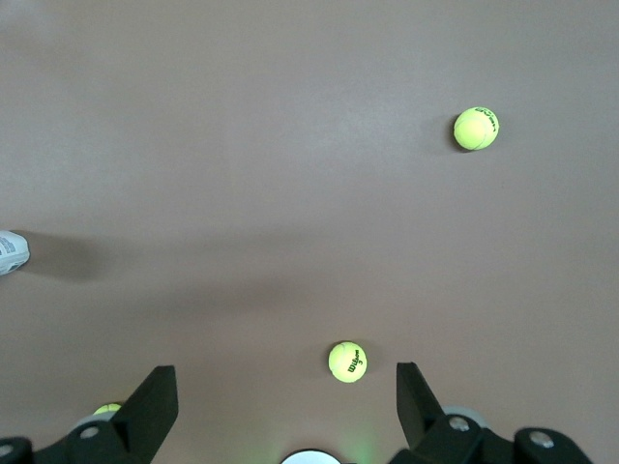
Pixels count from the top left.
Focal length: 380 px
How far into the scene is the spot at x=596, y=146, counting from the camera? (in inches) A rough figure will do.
Around 25 inches.
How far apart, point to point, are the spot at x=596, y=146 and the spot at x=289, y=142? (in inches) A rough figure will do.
Around 21 inches.
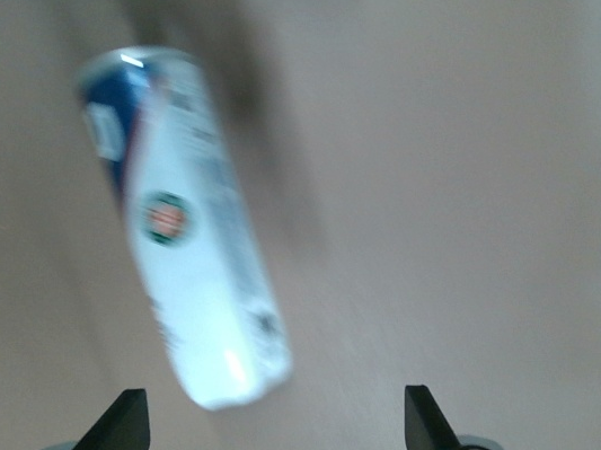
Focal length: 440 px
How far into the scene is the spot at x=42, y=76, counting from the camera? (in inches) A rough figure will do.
Around 12 inches.
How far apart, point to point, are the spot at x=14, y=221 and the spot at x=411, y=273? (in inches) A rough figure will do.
Around 12 inches.
